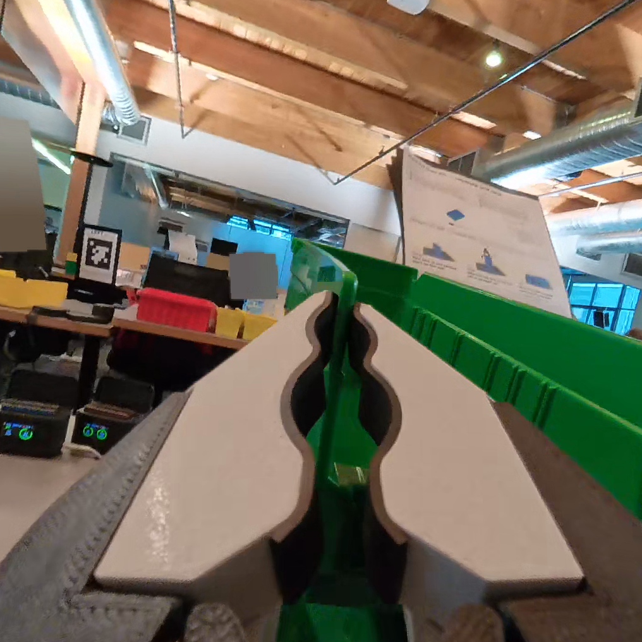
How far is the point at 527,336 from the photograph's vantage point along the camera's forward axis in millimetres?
213

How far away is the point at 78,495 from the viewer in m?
0.077

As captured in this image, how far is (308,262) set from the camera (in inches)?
8.49

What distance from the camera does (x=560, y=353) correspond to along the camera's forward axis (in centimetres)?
19.1

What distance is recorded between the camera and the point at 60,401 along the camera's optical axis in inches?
26.32

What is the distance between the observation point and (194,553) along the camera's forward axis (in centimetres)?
6.7

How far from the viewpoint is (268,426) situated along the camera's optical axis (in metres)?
0.088

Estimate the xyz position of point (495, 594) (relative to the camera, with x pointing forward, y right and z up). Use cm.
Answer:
(6.1, 2.2, -3.4)

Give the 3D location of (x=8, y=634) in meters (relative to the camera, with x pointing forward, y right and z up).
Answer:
(0.059, -0.036, -0.036)

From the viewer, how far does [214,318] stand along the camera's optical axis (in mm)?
2021

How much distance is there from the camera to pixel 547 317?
206 mm
